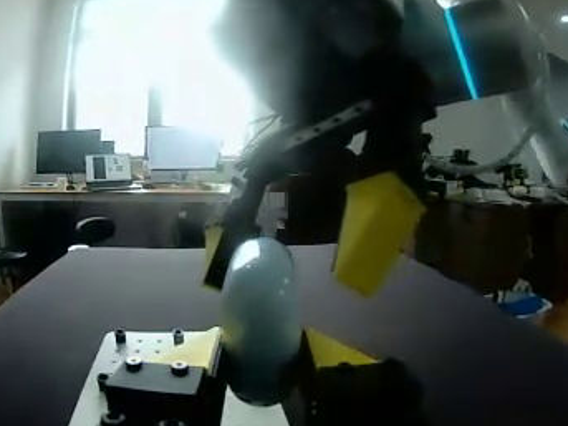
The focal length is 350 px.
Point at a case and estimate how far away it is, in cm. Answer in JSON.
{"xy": [259, 300], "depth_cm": 10.3}
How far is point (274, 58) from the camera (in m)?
0.17
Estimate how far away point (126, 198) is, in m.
2.01
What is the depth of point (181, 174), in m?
2.63
